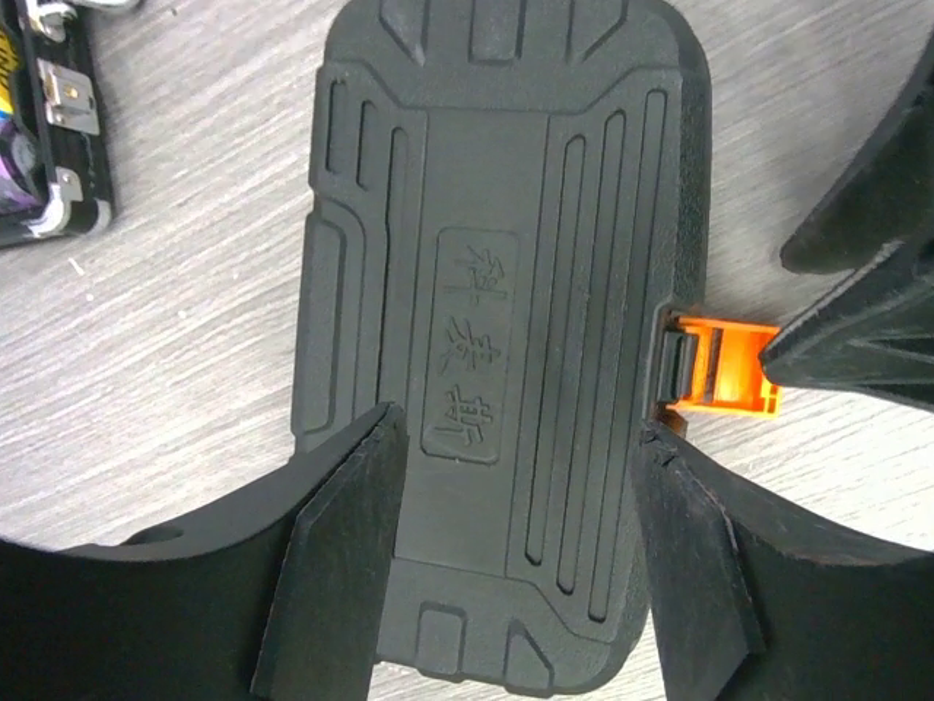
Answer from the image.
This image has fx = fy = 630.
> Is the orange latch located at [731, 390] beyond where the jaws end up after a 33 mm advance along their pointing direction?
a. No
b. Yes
b.
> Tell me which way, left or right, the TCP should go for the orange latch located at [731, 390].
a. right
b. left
a.
